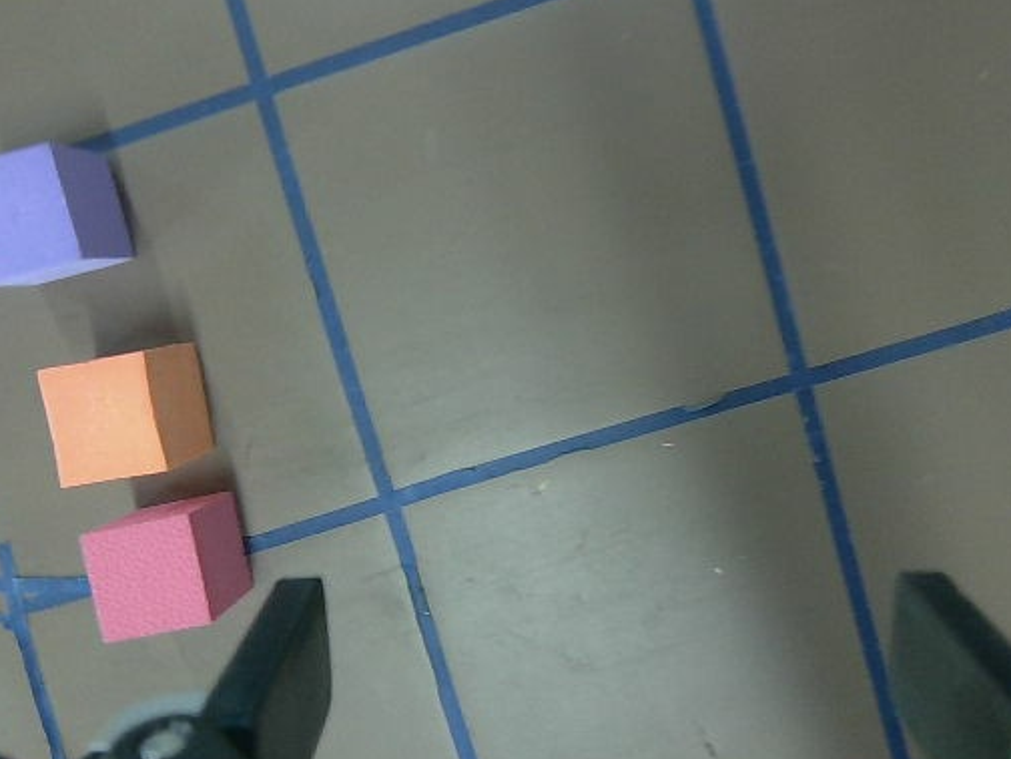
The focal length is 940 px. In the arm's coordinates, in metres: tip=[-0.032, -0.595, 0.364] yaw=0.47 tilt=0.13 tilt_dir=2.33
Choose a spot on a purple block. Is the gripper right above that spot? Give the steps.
Purple block: pixel (37, 217)
Where the gripper would land: (602, 376)
Gap right in the picture: about -0.283 m
Gap up in the picture: about 0.087 m
Picture right, in the arm's axes = (cos(yaw), sin(yaw)) = (cos(0.47), sin(0.47)) = (0.892, 0.453)
Picture up, in the arm's axes = (-sin(yaw), cos(yaw)) = (-0.453, 0.892)
Move = gap right * picture right + gap up * picture up = -0.283 * (0.892, 0.453) + 0.087 * (-0.453, 0.892) = (-0.292, -0.051) m
New position = tip + move = (-0.032, -0.595) + (-0.292, -0.051) = (-0.324, -0.646) m
Distance to move = sqrt((-0.292)^2 + (-0.051)^2) = 0.296 m
Lined up (within 0.02 m)? 0.296 >= 0.02, so no
